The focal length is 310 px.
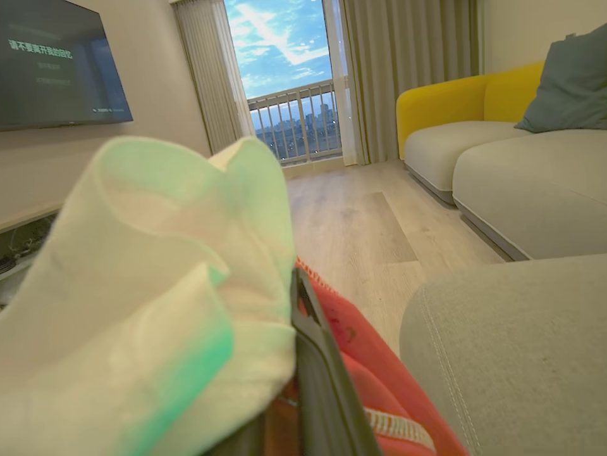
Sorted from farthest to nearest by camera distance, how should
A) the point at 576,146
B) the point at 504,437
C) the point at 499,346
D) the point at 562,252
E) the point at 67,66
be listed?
the point at 67,66 > the point at 576,146 > the point at 562,252 > the point at 499,346 > the point at 504,437

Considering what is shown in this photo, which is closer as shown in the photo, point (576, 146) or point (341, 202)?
point (576, 146)

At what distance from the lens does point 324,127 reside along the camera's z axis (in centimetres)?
386.8

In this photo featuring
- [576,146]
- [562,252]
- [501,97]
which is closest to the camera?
[562,252]

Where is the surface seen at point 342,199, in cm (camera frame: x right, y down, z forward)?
(29.1, -20.9, 239.5)

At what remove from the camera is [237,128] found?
3.674 metres

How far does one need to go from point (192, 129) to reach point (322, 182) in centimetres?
155.8

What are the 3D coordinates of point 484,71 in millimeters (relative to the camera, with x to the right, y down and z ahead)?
(1779, -1534, 3185)

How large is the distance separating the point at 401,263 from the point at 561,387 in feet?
3.426

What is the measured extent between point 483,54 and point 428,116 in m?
1.161

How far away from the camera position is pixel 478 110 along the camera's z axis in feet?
8.346

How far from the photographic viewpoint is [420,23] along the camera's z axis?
10.617 ft

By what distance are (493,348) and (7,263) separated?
1.550 meters

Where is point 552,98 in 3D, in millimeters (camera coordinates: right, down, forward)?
(1123, -585, 1470)

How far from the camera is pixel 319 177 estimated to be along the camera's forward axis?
3.456 meters

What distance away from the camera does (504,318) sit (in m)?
0.372

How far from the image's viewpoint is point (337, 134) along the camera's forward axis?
388.4 cm

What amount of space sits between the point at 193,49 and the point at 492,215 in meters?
3.530

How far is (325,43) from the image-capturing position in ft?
11.777

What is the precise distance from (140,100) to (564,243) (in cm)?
282.9

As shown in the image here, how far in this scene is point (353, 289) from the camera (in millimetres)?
1183

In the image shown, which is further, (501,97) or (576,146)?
(501,97)

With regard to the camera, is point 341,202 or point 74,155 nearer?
point 74,155
